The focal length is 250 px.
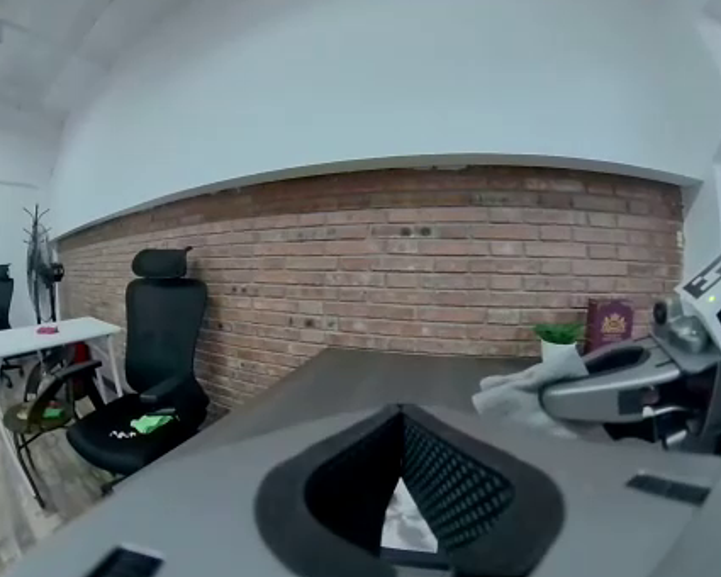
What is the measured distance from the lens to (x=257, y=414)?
54.7 cm

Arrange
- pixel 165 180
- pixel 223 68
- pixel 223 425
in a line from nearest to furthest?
pixel 223 425 < pixel 223 68 < pixel 165 180

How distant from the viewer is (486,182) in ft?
2.574

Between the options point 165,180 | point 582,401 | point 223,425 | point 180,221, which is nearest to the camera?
point 582,401

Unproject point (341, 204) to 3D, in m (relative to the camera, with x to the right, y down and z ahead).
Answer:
(-0.076, -0.324, 0.964)

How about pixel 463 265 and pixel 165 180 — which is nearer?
pixel 463 265

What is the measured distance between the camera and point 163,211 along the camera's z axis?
1348mm

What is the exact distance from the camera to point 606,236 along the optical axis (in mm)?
660

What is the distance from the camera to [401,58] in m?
0.699

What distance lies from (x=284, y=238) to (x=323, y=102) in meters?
0.556

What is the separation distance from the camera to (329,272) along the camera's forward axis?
1.006 metres

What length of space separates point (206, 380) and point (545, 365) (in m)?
1.607

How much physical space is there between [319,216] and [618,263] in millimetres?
1157

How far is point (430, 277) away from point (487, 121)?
0.555 m

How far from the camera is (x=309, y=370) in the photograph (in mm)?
800

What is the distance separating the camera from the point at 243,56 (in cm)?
92.2

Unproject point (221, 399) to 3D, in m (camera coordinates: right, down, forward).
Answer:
(-0.773, 0.611, 1.299)

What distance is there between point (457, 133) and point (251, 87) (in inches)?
35.63

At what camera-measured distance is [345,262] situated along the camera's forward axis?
3.218 ft

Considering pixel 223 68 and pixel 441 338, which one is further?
pixel 223 68

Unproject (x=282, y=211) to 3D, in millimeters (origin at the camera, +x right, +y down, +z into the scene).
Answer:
(-336, -325, 1056)

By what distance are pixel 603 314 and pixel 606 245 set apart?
10.42 inches
